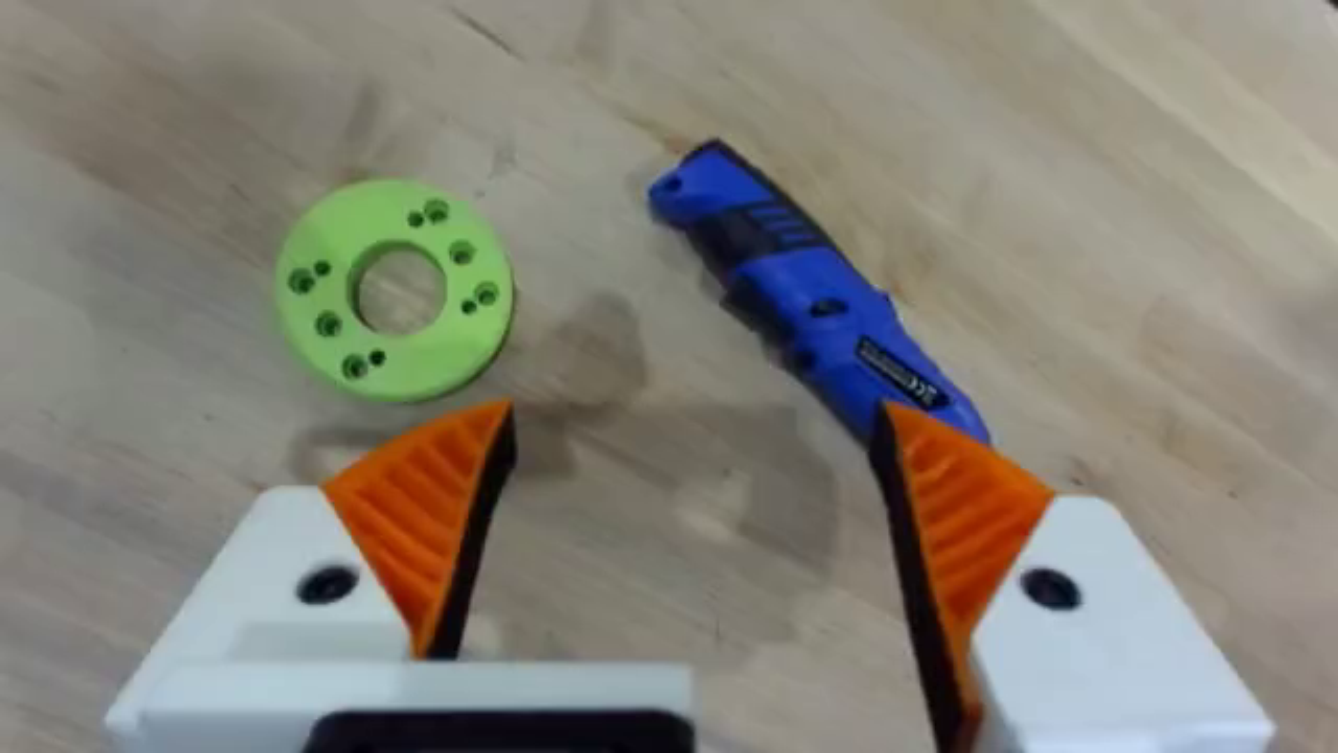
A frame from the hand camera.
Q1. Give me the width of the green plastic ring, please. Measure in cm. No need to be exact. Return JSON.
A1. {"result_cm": 9}

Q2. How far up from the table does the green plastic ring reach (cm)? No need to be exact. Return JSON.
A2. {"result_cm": 2}

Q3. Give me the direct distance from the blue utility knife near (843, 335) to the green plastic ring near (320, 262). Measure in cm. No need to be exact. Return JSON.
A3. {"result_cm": 22}

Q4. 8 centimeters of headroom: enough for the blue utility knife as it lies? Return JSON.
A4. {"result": true}

